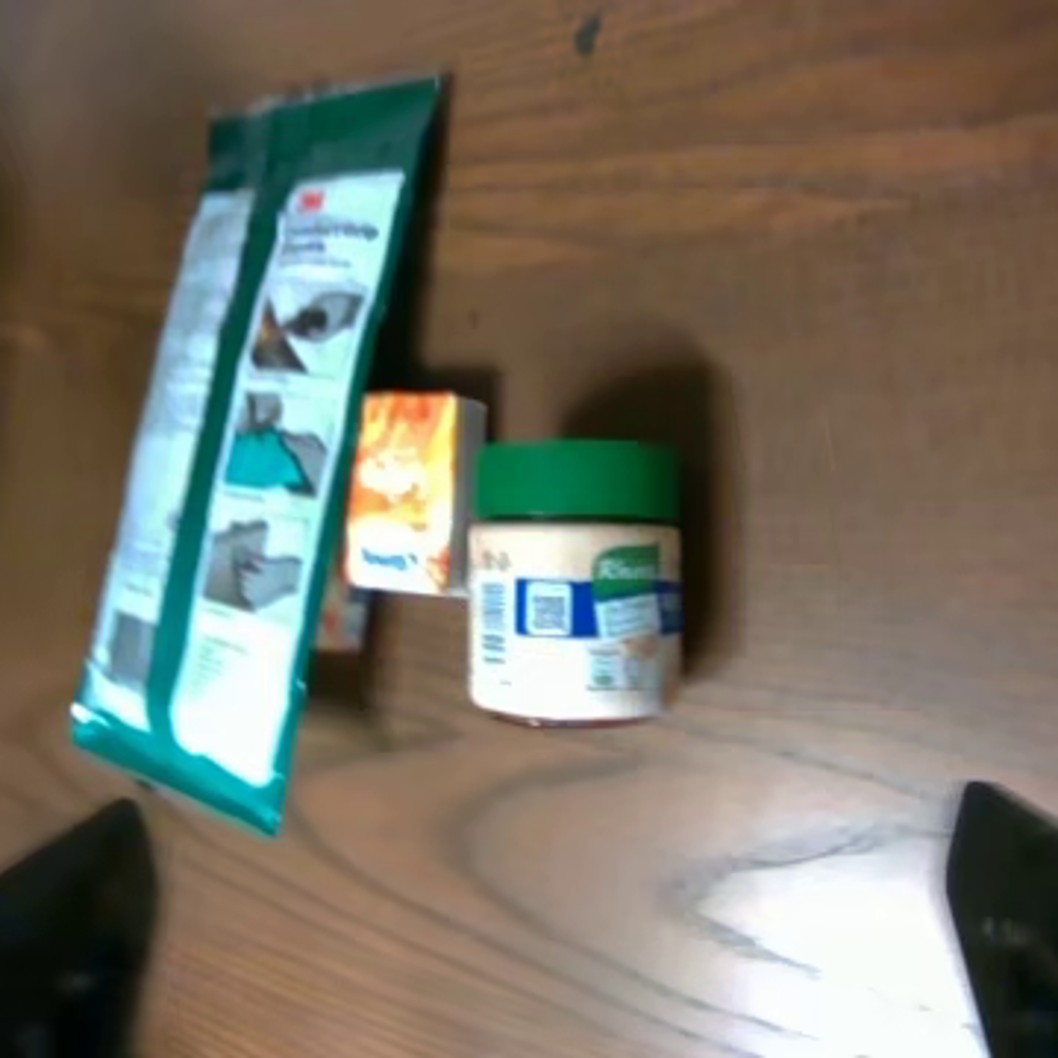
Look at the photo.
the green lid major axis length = 6.1 cm
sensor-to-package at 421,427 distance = 35.1 cm
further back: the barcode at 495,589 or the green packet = the green packet
